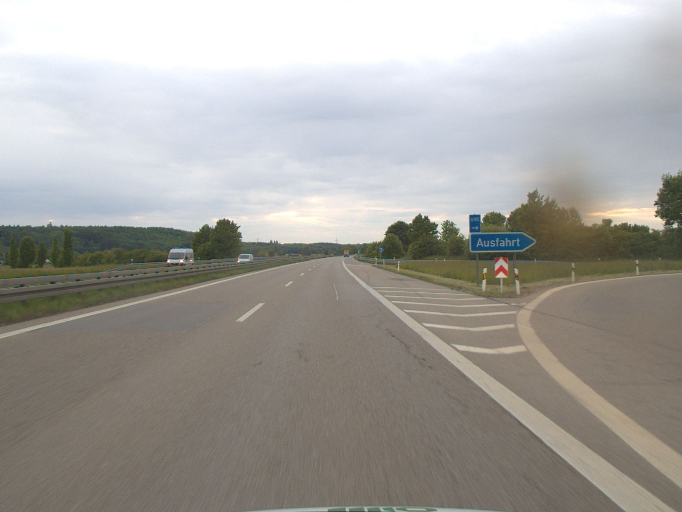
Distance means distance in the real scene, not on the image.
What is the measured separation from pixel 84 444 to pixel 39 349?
242 inches

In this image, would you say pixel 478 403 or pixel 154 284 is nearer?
pixel 478 403

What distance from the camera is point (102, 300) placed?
2192 centimetres

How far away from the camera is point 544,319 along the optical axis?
54.1 ft

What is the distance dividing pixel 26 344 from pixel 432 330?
750 cm

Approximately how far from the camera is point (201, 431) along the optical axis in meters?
5.95

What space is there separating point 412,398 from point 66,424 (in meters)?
3.41

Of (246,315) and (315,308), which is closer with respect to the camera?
(246,315)

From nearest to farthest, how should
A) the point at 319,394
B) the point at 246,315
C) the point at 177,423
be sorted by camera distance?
the point at 177,423, the point at 319,394, the point at 246,315

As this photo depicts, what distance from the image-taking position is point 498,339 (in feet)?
41.2

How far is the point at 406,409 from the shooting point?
6858mm

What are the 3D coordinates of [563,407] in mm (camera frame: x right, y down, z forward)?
(2240, 1453, 6932)

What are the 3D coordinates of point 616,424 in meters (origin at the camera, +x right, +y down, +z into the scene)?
(2.53, 1.47, 6.30)

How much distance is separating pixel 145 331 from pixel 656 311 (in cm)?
1396

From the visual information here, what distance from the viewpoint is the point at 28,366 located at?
31.0 ft

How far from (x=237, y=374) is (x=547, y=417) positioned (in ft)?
13.0

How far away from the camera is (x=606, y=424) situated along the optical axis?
6.25m

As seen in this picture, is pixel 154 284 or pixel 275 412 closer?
pixel 275 412

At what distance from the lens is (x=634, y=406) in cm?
701

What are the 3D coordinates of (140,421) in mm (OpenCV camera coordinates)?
(-1806, 1417, 6218)

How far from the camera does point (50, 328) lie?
46.2ft

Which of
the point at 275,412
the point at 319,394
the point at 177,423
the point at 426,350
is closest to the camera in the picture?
the point at 177,423

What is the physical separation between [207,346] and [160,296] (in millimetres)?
13974
